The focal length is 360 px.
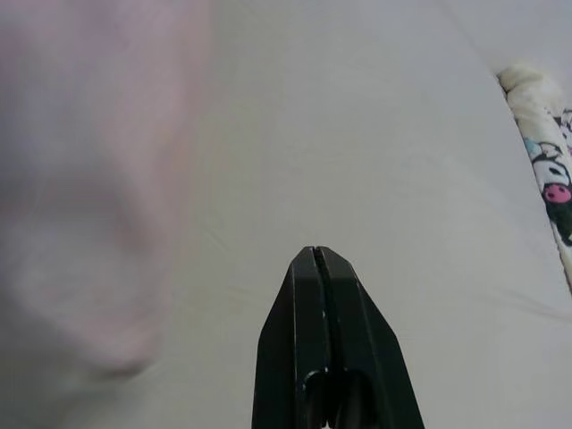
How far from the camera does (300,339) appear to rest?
0.226ft

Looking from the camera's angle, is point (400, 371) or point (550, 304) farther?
point (550, 304)

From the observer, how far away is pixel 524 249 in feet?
1.649

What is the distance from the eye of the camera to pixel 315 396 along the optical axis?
0.218 ft

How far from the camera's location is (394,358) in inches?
2.72

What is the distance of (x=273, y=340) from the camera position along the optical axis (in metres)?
0.073

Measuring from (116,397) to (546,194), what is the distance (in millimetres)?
750

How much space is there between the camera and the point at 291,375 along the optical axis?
0.213 ft

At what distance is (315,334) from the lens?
7.0cm

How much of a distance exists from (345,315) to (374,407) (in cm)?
1.7

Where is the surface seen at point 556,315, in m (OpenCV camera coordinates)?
(0.358, 0.138, 0.487)

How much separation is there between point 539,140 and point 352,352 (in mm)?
851

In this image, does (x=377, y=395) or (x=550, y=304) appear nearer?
(x=377, y=395)

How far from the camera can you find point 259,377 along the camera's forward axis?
66 millimetres

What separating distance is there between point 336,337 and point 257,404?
19 mm

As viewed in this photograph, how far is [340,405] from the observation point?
0.069 metres

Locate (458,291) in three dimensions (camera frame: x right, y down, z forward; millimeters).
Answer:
(159, 75, 339)

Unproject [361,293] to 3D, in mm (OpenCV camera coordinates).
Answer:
(16, 18, 80)
